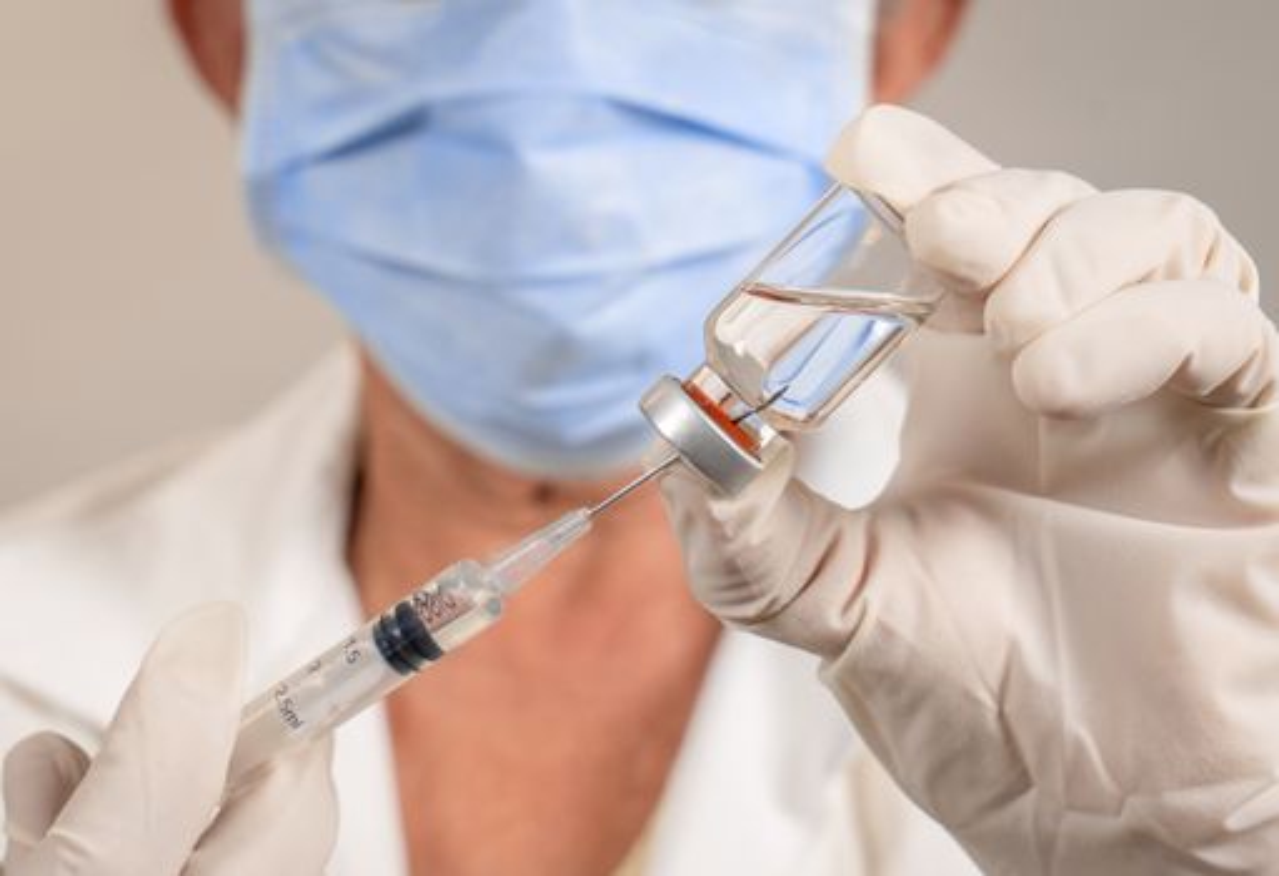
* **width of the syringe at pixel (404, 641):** 0.9 cm
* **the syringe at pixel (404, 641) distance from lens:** 36.9 cm
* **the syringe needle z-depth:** 35.1 cm
